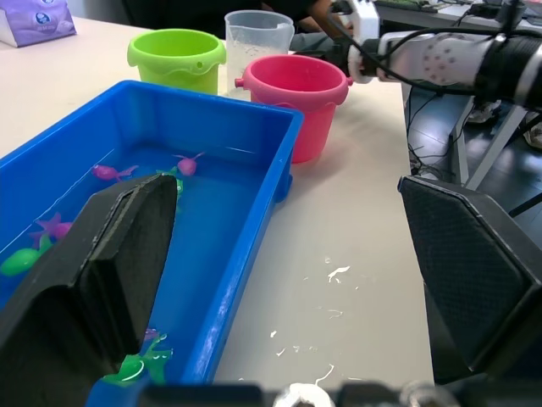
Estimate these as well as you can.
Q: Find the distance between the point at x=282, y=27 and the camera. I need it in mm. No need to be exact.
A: 422
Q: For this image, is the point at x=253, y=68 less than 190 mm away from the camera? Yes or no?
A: no
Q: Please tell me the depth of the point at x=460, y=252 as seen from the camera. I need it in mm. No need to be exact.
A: 70
